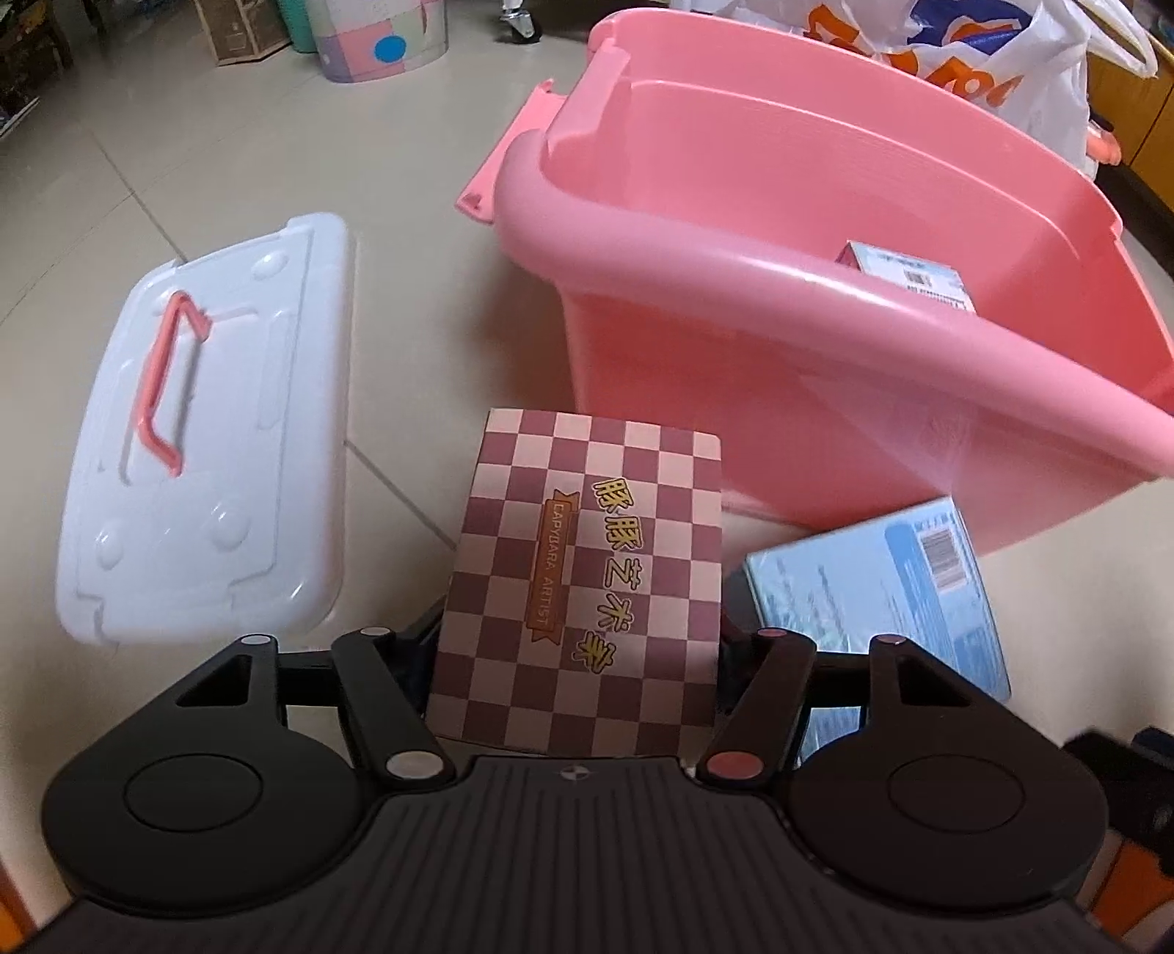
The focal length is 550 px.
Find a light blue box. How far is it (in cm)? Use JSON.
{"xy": [882, 588], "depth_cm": 15.9}
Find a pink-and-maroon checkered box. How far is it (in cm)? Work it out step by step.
Position in the image: (588, 563)
Edge pixels: (453, 571), (719, 604)
Size in the image = √((719 - 453)² + (604 - 571)²) = 268 px
True size ≈ 6.1 cm
Distance = focal length · true size / size in the image = 550 · 6.1 / 268 = 12.5 cm
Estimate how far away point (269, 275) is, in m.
0.296
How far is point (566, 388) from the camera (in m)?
0.278
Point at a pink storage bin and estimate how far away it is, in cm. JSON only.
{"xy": [772, 295], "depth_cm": 10.2}
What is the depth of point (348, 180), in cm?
36.7
